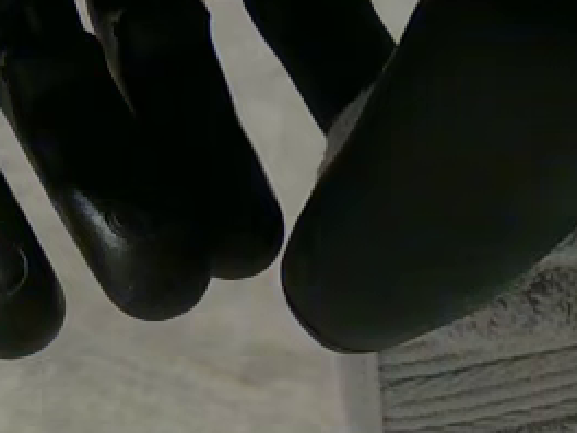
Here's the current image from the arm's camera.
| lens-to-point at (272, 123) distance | 780 millimetres. |
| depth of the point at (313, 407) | 700 millimetres. |
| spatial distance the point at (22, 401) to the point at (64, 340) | 57 millimetres. |
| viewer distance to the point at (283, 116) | 785 millimetres. |
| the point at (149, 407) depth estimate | 654 millimetres. |
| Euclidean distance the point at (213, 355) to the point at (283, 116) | 230 millimetres. |
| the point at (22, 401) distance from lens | 622 millimetres. |
